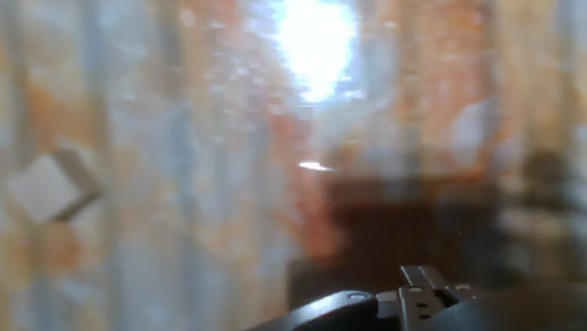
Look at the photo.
Please report the distance between the lens and pixel (30, 4).
[1] 57.2 cm
[2] 32.3 cm
-> [2]
From this vantage point, how far off is pixel (23, 177)?
[1] 61.2 cm
[2] 15.0 cm
[3] 7.5 cm
[4] 30.3 cm
-> [4]
How far off is pixel (182, 284) from whoever took this picture?
[1] 19.7 cm
[2] 33.6 cm
[3] 57.3 cm
[4] 11.6 cm
-> [2]
